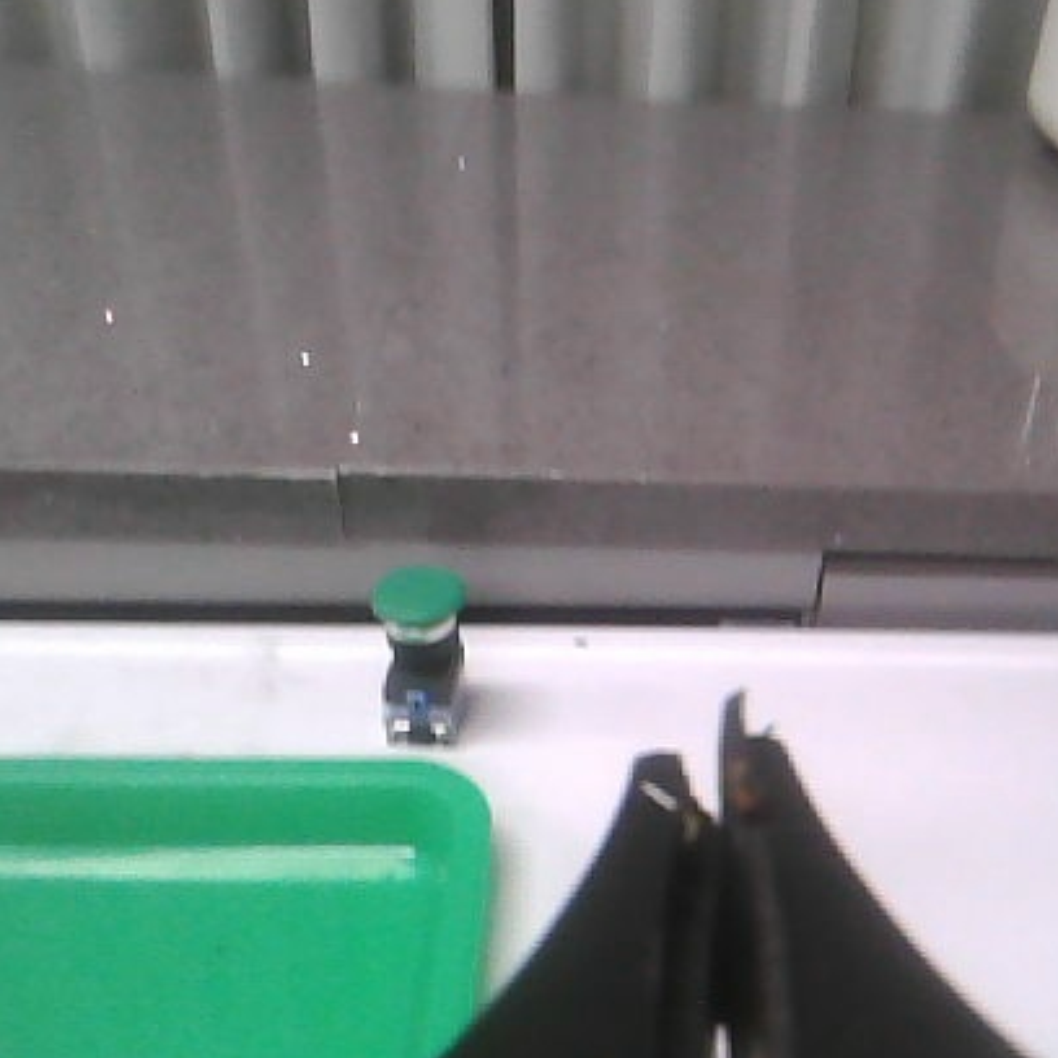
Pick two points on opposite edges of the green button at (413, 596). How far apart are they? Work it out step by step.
Physical span ≈ 3.7 cm
Edges: (374, 596), (465, 596)
Span in the image = 465 - 374 = 91 px
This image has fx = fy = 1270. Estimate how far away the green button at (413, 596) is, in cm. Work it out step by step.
Distance = focal length · physical span / span in the image = 1270 · 3.7 / 91 = 51.6 cm
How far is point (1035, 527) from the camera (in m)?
0.599
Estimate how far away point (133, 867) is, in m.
0.492
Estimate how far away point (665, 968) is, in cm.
7.8
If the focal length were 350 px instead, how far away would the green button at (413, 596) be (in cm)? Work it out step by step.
Distance = focal length · physical span / span in the image = 350 · 3.7 / 91 = 14.2 cm
